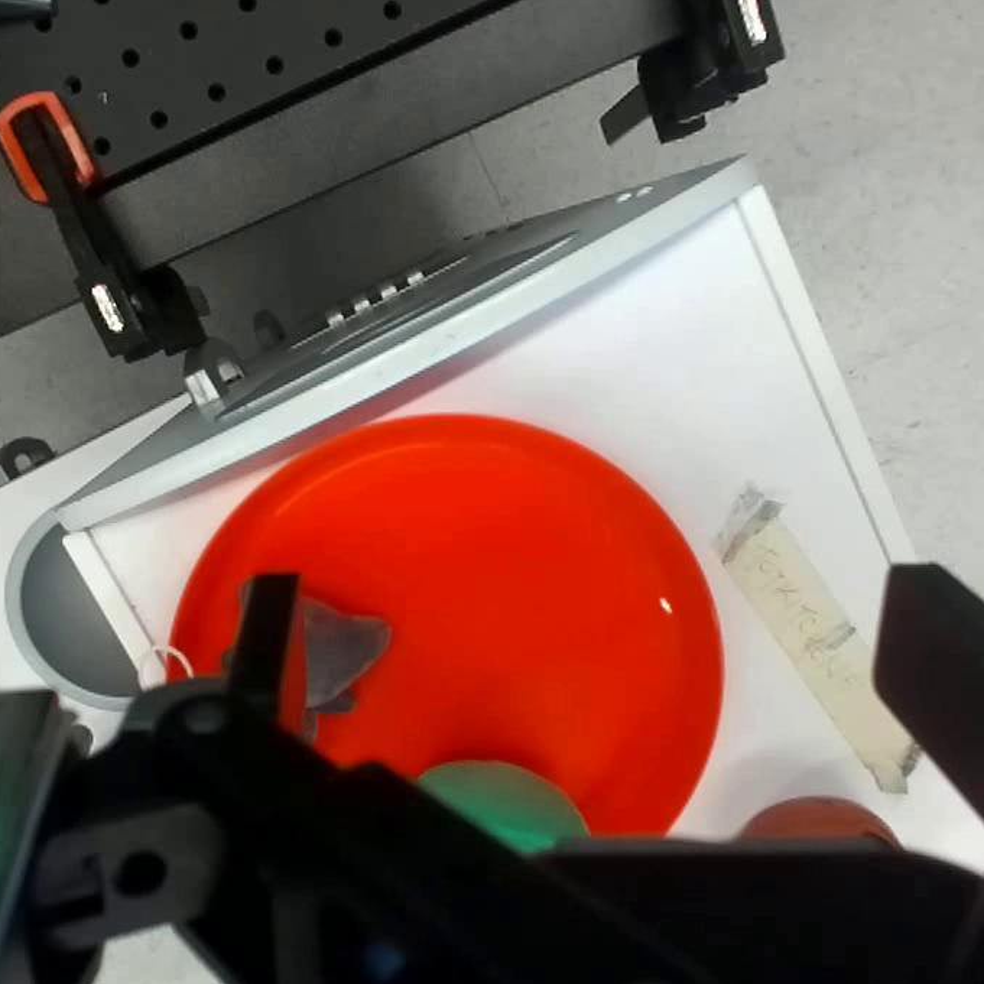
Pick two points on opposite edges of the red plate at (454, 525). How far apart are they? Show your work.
True size: about 17.3 cm
Edge pixels: (215, 534), (721, 673)
Apparent size = sqrt((721 - 215)^2 + (673 - 534)^2) = 525 px
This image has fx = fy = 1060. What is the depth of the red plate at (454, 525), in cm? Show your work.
Depth = focal length * true size / apparent size = 1060 * 17.3 / 525 = 34.9 cm
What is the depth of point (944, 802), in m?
0.386
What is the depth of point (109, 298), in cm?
40.3
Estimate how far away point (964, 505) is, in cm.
121.0
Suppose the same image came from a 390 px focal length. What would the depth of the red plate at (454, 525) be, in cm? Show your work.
Depth = focal length * true size / apparent size = 390 * 17.3 / 525 = 12.9 cm
